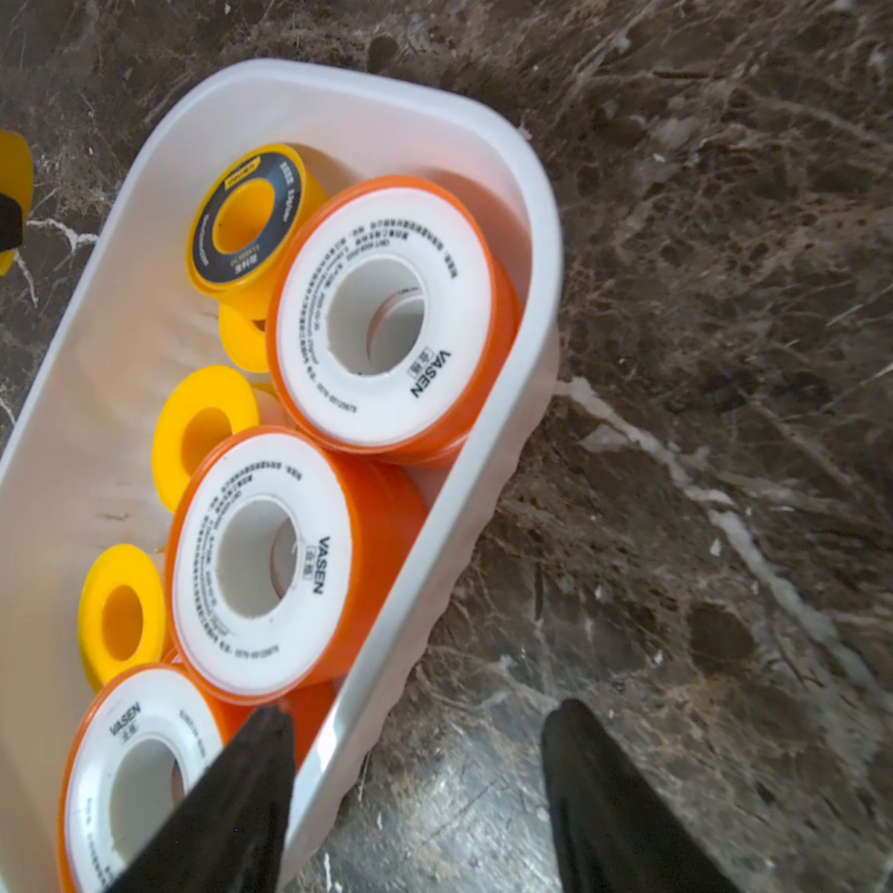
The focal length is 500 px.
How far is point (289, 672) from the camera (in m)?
0.13
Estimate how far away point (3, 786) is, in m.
0.17
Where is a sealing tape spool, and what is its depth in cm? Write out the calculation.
Location: (298, 522)
Endpoints: (213, 693), (331, 452)
Size in the image = √((331 - 213)² + (693 - 452)²) = 268 px
Actual size ≈ 7.1 cm
Distance = focal length · actual size / size in the image = 500 · 7.1 / 268 = 13.2 cm
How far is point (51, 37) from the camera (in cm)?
36.7
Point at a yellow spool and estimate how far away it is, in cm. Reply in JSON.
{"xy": [213, 407], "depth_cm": 19.7}
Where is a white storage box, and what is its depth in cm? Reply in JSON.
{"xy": [69, 500], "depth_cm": 20.3}
